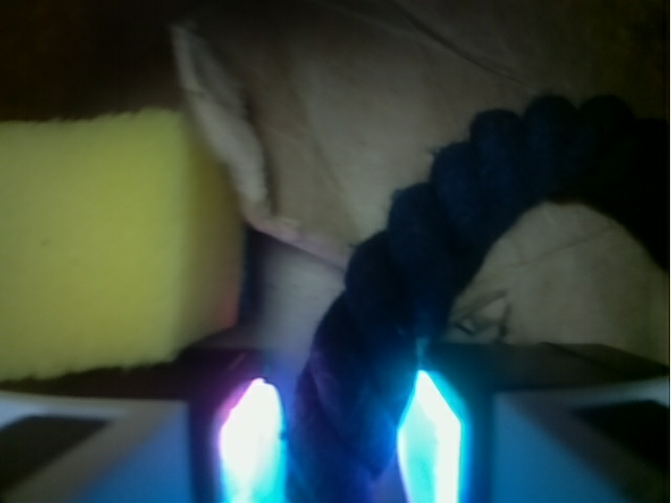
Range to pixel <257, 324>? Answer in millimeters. Approximately 65mm
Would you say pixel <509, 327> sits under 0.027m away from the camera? No
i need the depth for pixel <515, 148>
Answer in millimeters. Approximately 63mm
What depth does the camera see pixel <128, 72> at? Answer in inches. Approximately 2.6in
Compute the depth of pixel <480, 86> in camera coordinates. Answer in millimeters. Approximately 65mm
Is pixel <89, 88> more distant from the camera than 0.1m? No
